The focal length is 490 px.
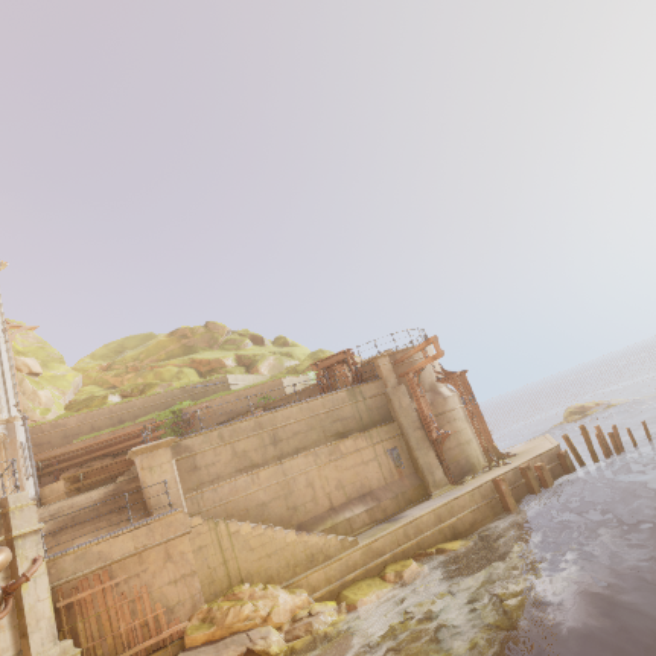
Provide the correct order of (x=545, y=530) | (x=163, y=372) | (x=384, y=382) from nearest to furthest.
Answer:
(x=545, y=530)
(x=384, y=382)
(x=163, y=372)

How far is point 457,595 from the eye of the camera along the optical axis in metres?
14.7

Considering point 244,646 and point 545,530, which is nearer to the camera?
point 244,646

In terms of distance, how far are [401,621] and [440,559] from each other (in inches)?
180

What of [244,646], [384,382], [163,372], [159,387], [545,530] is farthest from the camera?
[163,372]

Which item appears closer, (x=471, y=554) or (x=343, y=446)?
(x=471, y=554)

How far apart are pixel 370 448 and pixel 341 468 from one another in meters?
1.71

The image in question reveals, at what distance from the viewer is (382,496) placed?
2144cm

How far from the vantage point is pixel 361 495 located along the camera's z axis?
21419mm

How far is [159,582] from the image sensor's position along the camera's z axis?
15.3 meters

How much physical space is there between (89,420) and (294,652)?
18127 mm

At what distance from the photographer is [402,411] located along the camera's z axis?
23.4 m

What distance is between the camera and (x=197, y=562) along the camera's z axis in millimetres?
15857

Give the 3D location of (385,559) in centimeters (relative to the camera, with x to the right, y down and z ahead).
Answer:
(217, 833, 1779)

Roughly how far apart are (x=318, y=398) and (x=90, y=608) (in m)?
11.1

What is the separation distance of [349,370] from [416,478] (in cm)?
617

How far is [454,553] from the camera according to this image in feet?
59.6

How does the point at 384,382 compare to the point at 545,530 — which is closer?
the point at 545,530

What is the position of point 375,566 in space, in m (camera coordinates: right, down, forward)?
(1.78, 8.53, 17.67)

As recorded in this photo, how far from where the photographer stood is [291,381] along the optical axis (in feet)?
96.6

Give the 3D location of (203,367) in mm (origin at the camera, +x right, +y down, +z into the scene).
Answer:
(-9259, 3036, 38137)

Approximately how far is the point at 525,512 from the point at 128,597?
613 inches

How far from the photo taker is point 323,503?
20.7m
